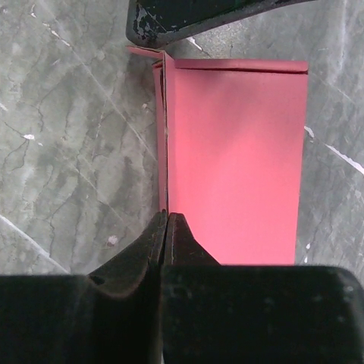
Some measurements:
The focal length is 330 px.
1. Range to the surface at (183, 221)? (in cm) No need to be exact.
approx. 13 cm
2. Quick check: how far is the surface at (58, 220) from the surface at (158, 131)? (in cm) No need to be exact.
approx. 7 cm
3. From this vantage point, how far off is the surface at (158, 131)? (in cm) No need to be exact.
approx. 18 cm
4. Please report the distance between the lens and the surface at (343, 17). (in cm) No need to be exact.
approx. 21 cm
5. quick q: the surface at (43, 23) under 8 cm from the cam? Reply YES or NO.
NO
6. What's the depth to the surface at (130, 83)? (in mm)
approx. 169 mm
